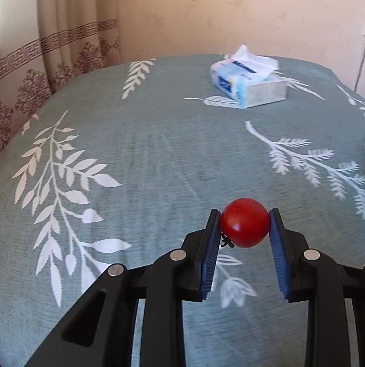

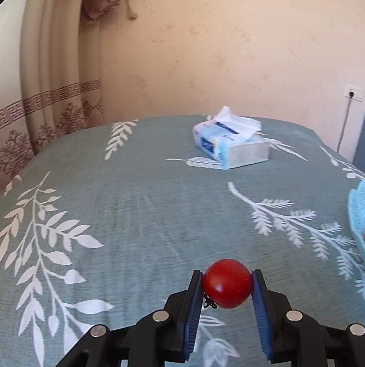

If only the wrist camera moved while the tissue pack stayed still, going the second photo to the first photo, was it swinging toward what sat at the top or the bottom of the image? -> the bottom
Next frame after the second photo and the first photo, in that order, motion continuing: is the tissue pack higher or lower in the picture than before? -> higher
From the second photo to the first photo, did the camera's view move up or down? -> down
